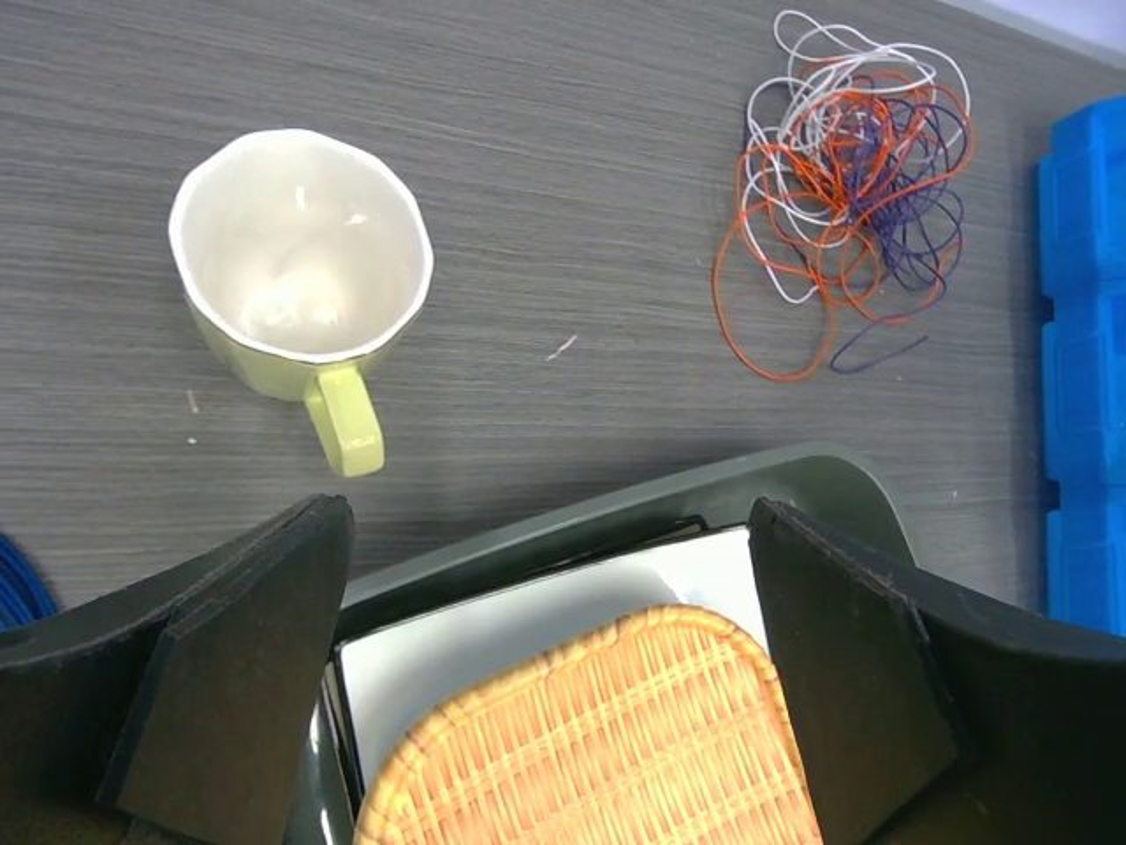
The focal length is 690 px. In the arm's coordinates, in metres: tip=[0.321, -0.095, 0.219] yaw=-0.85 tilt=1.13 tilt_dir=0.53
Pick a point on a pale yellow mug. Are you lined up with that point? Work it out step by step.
Pale yellow mug: pixel (303, 250)
Spot straight below the gripper: (395, 548)
Offset right in the image ~ -0.053 m
Offset up in the image ~ 0.130 m
Image right, in the arm's axes = (cos(yaw), sin(yaw)) = (cos(-0.85), sin(-0.85)) = (0.660, -0.751)
Image up, in the arm's axes = (-sin(yaw), cos(yaw)) = (0.751, 0.660)
Move = offset right * image right + offset up * image up = -0.053 * (0.660, -0.751) + 0.130 * (0.751, 0.660) = (0.063, 0.126) m
Target = tip + move = (0.321, -0.095) + (0.063, 0.126) = (0.384, 0.031) m
Length of the move = sqrt(0.063**2 + 0.126**2) = 0.141 m
Lined up (within 0.02 m)? 0.141 >= 0.02, so no
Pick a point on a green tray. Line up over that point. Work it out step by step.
Green tray: pixel (822, 479)
Spot straight below the gripper: (395, 548)
Offset right in the image ~ 0.231 m
Offset up in the image ~ 0.040 m
Image right, in the arm's axes = (cos(yaw), sin(yaw)) = (cos(-0.85), sin(-0.85)) = (0.660, -0.751)
Image up, in the arm's axes = (-sin(yaw), cos(yaw)) = (0.751, 0.660)
Move = offset right * image right + offset up * image up = 0.231 * (0.660, -0.751) + 0.040 * (0.751, 0.660) = (0.183, -0.147) m
Target = tip + move = (0.321, -0.095) + (0.183, -0.147) = (0.504, -0.242) m
Length of the move = sqrt(0.183**2 + (-0.147)**2) = 0.235 m
Lined up already (within 0.02 m)? 0.235 >= 0.02, so no
